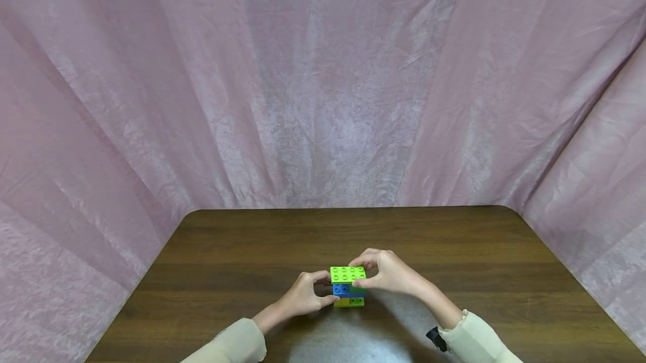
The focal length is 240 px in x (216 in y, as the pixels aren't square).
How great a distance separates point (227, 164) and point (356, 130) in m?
0.357

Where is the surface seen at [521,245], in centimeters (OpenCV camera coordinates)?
(49.8, 18.4, 62.2)

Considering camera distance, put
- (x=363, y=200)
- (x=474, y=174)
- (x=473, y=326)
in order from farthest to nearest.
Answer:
(x=363, y=200)
(x=474, y=174)
(x=473, y=326)

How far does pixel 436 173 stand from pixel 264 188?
48.9cm

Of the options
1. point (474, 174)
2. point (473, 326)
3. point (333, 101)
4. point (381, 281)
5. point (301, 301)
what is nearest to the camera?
point (473, 326)

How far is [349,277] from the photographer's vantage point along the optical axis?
1.436 ft

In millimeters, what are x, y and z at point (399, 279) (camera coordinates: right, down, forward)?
(114, 170, 377)

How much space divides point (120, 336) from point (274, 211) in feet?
1.458

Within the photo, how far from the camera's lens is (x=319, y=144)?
0.595 metres

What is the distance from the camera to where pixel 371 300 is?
516mm

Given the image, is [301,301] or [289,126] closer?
[301,301]

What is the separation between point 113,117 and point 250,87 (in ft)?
1.003

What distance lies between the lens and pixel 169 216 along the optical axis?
27.43 inches

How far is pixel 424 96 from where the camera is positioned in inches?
19.61

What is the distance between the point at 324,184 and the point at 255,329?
1.352 feet

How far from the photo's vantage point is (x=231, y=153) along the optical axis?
24.72 inches

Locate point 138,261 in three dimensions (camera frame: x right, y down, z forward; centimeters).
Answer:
(-45.5, 21.9, 59.0)

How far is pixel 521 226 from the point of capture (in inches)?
26.62

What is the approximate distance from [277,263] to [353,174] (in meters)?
0.321

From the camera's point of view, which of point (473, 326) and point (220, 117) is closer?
point (473, 326)

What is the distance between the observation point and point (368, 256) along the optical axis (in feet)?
1.418

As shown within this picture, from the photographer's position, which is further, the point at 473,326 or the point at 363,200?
the point at 363,200

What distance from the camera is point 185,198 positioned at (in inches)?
28.76
